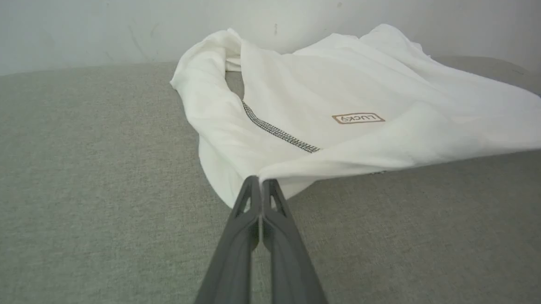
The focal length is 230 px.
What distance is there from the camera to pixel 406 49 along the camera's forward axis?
0.330 m

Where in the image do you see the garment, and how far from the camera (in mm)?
(343,103), 242 mm

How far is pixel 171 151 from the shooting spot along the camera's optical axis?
0.193 metres

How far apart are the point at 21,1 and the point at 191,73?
33.9cm

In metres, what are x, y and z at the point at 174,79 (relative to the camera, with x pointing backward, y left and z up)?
(-0.258, 0.111, 0.083)

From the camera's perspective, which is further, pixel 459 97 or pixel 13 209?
pixel 459 97

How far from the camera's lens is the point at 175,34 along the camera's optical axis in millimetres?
413

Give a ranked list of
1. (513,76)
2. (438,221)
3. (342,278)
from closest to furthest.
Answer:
(342,278)
(438,221)
(513,76)

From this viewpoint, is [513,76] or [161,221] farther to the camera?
[513,76]

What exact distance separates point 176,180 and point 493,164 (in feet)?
0.946

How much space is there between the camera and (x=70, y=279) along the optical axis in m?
0.129

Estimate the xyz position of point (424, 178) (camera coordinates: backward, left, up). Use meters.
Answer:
(-0.193, -0.130, -0.023)

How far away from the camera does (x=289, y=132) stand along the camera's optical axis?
7.70 inches

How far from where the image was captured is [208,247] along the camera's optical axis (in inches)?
5.71

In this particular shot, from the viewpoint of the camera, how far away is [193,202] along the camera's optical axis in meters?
0.163

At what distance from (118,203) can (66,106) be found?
6.17 inches

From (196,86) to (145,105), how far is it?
0.201ft

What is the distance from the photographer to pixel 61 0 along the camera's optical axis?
1.085 ft
